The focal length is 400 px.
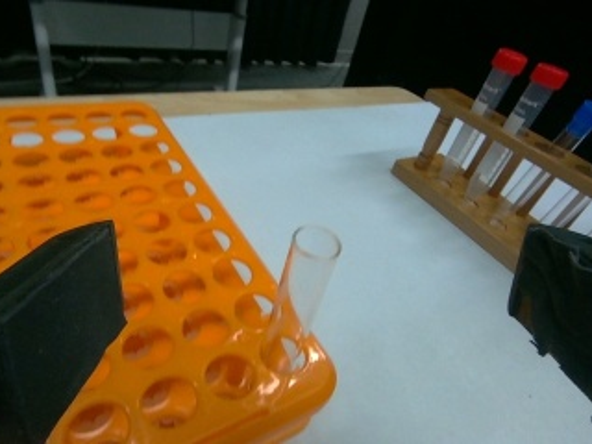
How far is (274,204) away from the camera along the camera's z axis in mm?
310

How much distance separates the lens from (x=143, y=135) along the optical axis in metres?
0.254

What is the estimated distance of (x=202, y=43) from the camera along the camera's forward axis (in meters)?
1.688

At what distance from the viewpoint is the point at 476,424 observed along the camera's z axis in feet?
0.675

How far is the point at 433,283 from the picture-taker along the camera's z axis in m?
0.283

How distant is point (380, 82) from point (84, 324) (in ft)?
4.883

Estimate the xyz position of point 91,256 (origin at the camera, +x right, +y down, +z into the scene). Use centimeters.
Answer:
(-3.8, 0.6, 7.3)

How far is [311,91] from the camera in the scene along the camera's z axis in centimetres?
57.7

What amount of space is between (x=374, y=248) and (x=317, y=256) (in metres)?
0.188

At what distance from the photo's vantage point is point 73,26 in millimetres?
1390

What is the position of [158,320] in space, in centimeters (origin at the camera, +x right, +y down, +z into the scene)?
(-5.3, 3.8, 15.2)

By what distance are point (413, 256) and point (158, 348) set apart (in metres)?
0.209

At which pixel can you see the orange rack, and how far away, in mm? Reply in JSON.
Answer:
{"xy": [54, 156], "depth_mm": 217}

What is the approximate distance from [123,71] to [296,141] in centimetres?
183.5

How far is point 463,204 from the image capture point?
1.148 feet

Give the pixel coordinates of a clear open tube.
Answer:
(306, 285)

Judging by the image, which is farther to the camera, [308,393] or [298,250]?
[308,393]

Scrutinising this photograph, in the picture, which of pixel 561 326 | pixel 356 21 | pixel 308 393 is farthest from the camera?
pixel 356 21

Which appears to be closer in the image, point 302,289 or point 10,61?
point 302,289
